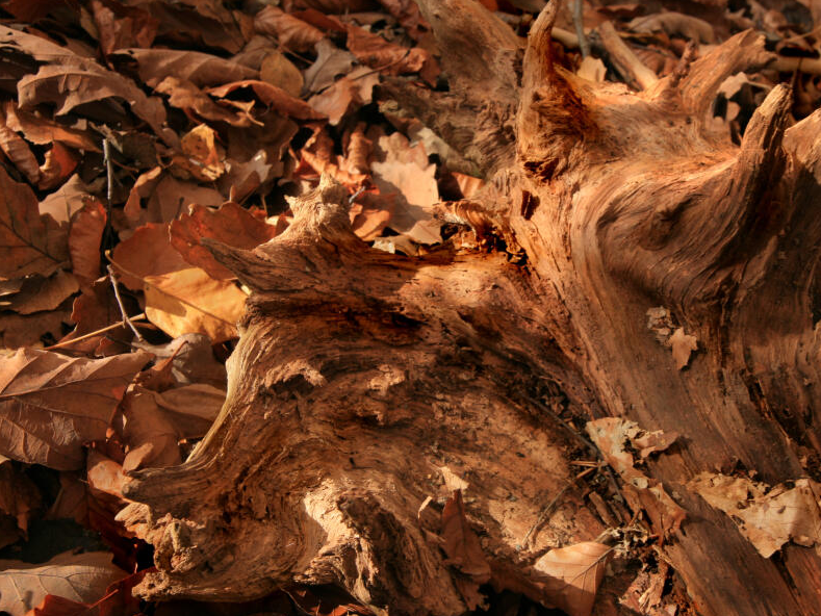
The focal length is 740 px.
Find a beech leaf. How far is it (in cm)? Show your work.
Pixel: (573, 578)
Edges: (563, 611), (584, 542)
Apparent size = √((584 - 563)² + (611 - 542)²) = 72 px
True size ≈ 3.0 cm
Depth = focal length · true size / apparent size = 740 · 3.0 / 72 = 30.8 cm
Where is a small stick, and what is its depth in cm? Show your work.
Pixel: (94, 333)
Edges: (47, 349), (144, 314)
Apparent size = √((144 - 47)² + (349 - 314)²) = 103 px
True size ≈ 5.5 cm
Depth = focal length · true size / apparent size = 740 · 5.5 / 103 = 39.5 cm
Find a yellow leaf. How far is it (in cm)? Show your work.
Pixel: (194, 304)
Edges: (146, 293), (240, 313)
Apparent size = √((240 - 146)² + (313 - 293)²) = 96 px
True size ≈ 5.3 cm
Depth = focal length · true size / apparent size = 740 · 5.3 / 96 = 40.9 cm
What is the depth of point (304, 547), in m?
0.31
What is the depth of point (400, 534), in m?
0.30
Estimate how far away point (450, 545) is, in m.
0.31
